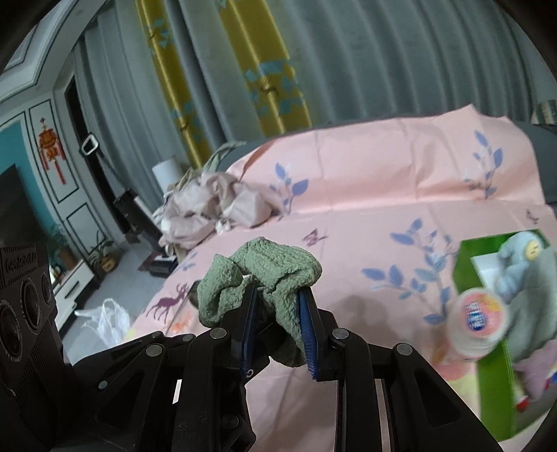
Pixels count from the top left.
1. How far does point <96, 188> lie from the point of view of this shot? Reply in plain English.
Seen from the camera, point <96, 188> lies at a depth of 161.5 centimeters.
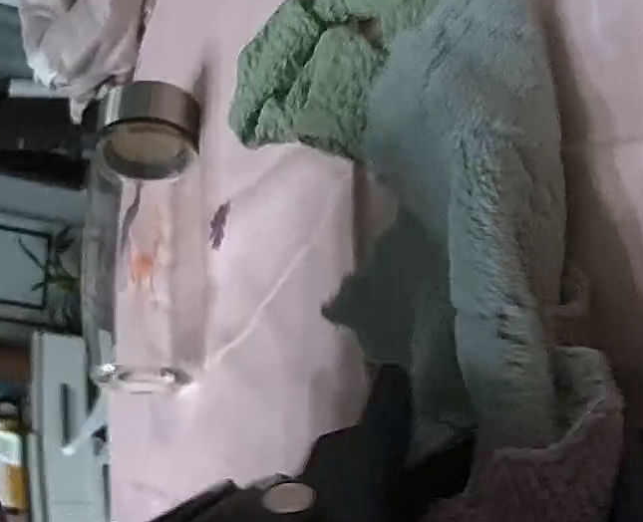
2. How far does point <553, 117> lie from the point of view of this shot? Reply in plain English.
Seen from the camera, point <553, 117> lies at a depth of 11.5 centimeters.
